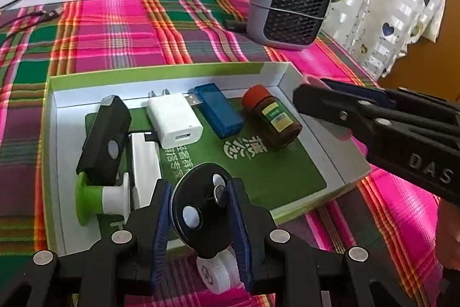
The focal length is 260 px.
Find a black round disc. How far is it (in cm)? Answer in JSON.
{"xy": [201, 212], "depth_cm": 11.0}
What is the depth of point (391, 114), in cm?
9.5
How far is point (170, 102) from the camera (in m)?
0.208
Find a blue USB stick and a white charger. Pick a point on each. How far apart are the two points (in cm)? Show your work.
Blue USB stick: at (221, 110), depth ≈ 22.2 cm
White charger: at (174, 124), depth ≈ 19.3 cm
Offset across the image ≈ 3.9 cm
Depth offset = 22.2 - 19.3 = 2.9 cm
Distance = √(offset across the image² + depth offset²) = √(3.9² + 2.9²) = 4.9 cm
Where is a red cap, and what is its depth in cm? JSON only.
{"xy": [256, 96], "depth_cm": 22.7}
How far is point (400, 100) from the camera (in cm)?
13.3
